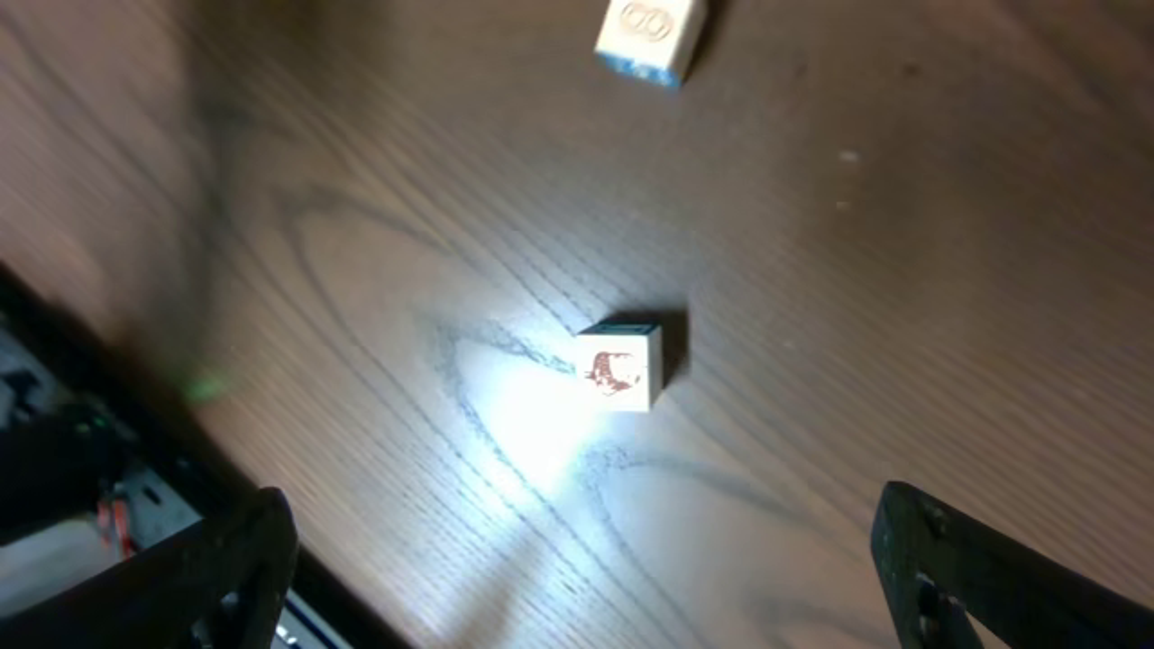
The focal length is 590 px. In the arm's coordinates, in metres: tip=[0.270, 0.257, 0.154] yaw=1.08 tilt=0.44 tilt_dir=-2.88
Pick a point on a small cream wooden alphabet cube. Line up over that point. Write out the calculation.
Small cream wooden alphabet cube: pixel (619, 348)
Going straight down, the gripper lands at: (690, 362)
Gap right in the image ~ -0.024 m
Gap up in the image ~ 0.009 m
Image right, in the arm's axes = (cos(yaw), sin(yaw)) = (cos(1.08), sin(1.08)) = (0.471, 0.882)
Image up, in the arm's axes = (-sin(yaw), cos(yaw)) = (-0.882, 0.471)
Move = gap right * image right + gap up * image up = -0.024 * (0.471, 0.882) + 0.009 * (-0.882, 0.471) = (-0.019, -0.017) m
Target = tip + move = (0.270, 0.257) + (-0.019, -0.017) = (0.251, 0.240) m
Distance to move = sqrt((-0.019)**2 + (-0.017)**2) = 0.025 m
Lined up before moving (within 0.02 m)? 0.025 >= 0.02, so no
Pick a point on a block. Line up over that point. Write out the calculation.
Block: pixel (651, 29)
Going straight down, the gripper lands at: (690, 362)
Gap right in the image ~ -0.014 m
Gap up in the image ~ 0.125 m
Image right, in the arm's axes = (cos(yaw), sin(yaw)) = (cos(1.08), sin(1.08)) = (0.471, 0.882)
Image up, in the arm's axes = (-sin(yaw), cos(yaw)) = (-0.882, 0.471)
Move = gap right * image right + gap up * image up = -0.014 * (0.471, 0.882) + 0.125 * (-0.882, 0.471) = (-0.117, 0.047) m
Target = tip + move = (0.270, 0.257) + (-0.117, 0.047) = (0.153, 0.304) m
Distance to move = sqrt((-0.117)**2 + 0.047**2) = 0.126 m
Lined up before moving (within 0.02 m)? 0.126 >= 0.02, so no
